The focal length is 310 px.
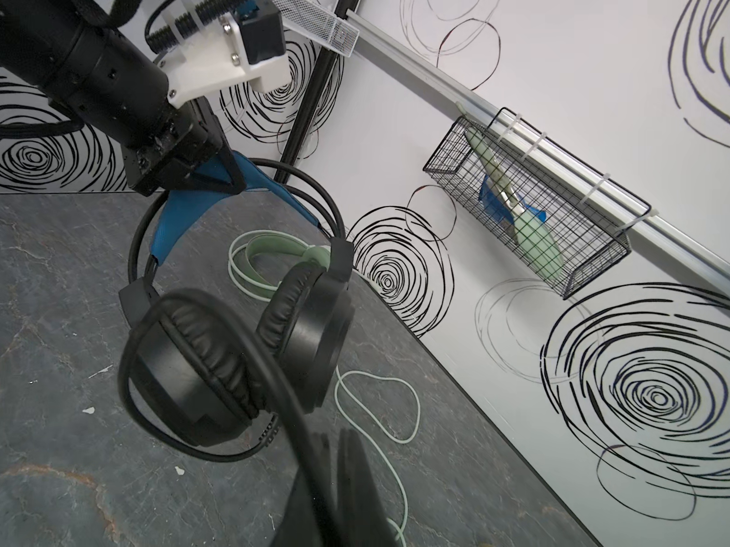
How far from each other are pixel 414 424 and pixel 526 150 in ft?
1.56

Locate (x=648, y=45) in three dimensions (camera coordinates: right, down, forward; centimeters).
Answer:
(39.3, -30.1, 47.7)

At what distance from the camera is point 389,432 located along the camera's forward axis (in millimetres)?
504

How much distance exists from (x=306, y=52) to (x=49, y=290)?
676mm

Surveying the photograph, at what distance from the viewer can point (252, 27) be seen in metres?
0.19

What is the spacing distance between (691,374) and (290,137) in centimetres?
90.8

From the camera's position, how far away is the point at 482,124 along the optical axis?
0.58 metres

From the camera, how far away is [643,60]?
0.48 metres

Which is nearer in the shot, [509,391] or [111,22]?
[111,22]

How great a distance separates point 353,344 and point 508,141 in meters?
0.44

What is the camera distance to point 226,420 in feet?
0.57

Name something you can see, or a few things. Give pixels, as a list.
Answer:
- black headphones [235,350]

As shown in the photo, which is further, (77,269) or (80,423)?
(77,269)

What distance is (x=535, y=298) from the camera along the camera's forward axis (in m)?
0.62

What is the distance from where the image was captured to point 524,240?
43.9cm

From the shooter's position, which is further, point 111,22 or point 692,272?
point 692,272

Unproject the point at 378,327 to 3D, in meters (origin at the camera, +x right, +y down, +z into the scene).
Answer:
(0.024, 0.109, 0.673)

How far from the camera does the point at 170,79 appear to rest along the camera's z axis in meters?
0.20
